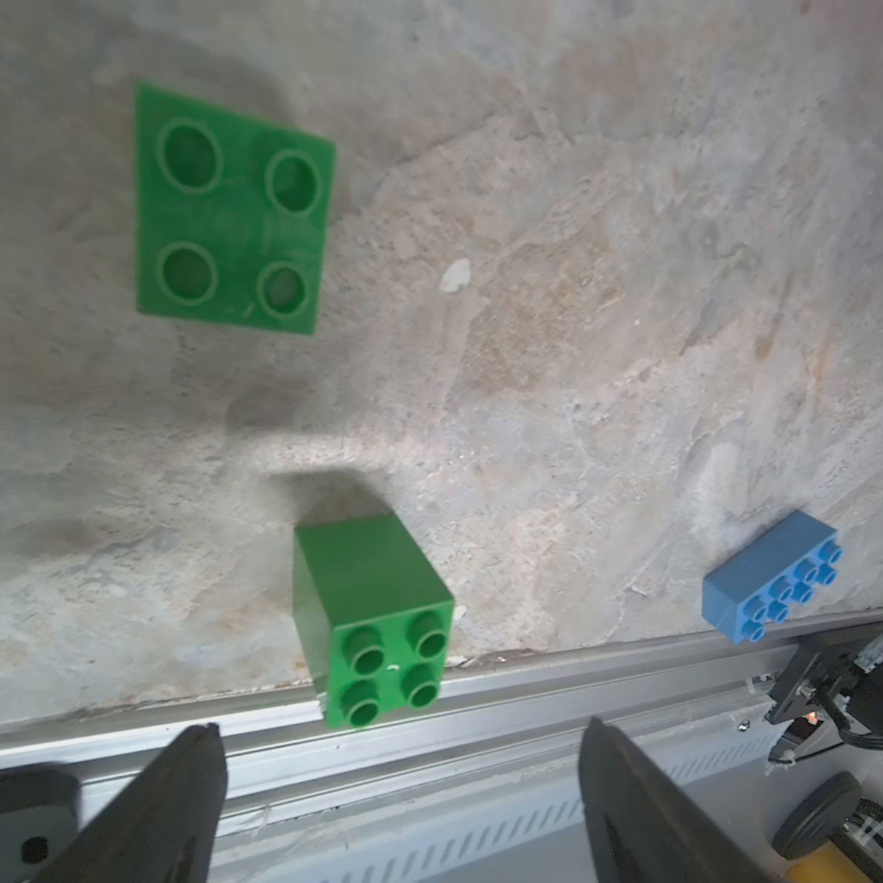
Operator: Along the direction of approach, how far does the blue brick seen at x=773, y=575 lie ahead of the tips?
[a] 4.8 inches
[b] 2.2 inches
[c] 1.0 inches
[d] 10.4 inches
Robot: a
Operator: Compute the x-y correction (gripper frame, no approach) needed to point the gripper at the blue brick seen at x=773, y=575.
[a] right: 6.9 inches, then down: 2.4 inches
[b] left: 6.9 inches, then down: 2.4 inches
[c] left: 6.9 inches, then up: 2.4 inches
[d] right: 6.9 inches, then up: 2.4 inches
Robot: a
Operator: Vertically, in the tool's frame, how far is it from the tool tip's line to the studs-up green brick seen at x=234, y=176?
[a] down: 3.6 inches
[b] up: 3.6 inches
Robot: b
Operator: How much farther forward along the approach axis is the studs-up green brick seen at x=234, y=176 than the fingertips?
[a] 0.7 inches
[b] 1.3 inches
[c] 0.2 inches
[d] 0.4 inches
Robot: b
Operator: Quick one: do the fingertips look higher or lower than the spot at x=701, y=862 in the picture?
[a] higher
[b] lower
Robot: a
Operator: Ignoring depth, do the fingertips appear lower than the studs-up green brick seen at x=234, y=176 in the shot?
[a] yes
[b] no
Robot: a
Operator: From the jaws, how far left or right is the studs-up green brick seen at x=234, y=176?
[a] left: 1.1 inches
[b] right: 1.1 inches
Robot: a
